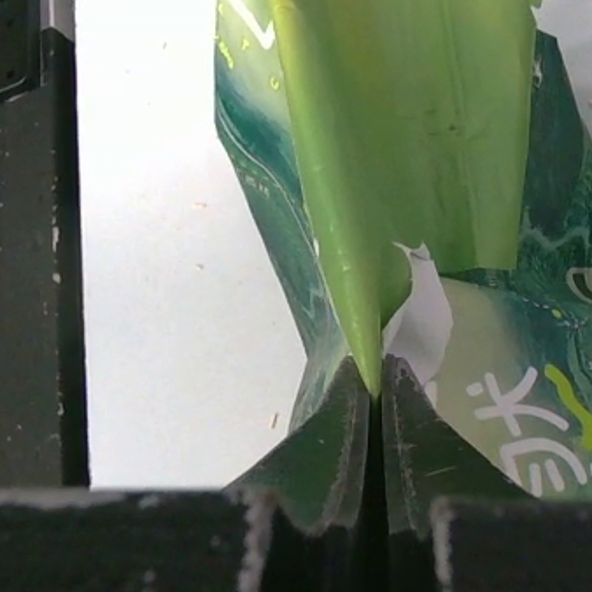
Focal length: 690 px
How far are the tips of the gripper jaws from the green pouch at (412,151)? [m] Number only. 0.053
